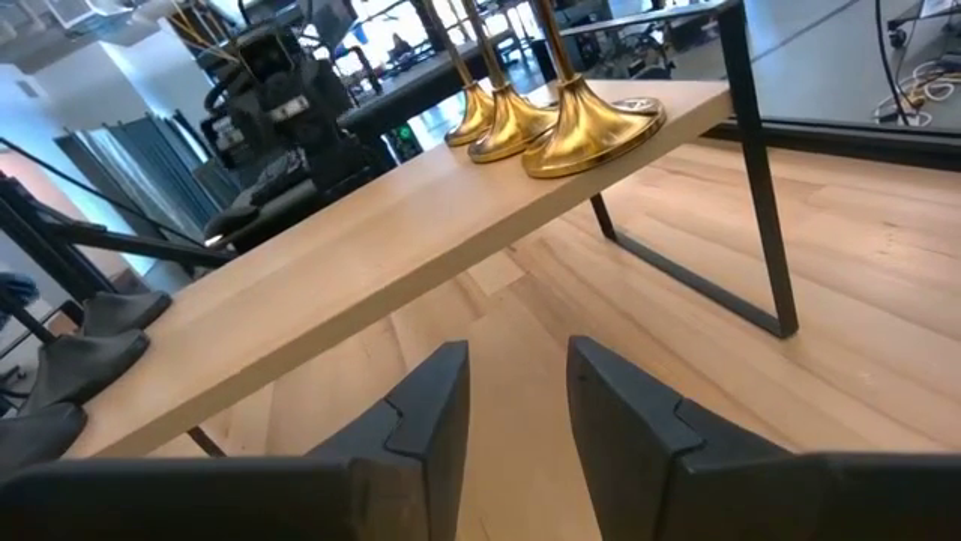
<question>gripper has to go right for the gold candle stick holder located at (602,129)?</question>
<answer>yes</answer>
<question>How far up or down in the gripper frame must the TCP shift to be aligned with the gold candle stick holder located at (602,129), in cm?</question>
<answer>up 4.0 cm</answer>
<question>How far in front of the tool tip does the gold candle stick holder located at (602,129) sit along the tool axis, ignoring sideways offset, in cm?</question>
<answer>approximately 11.5 cm</answer>
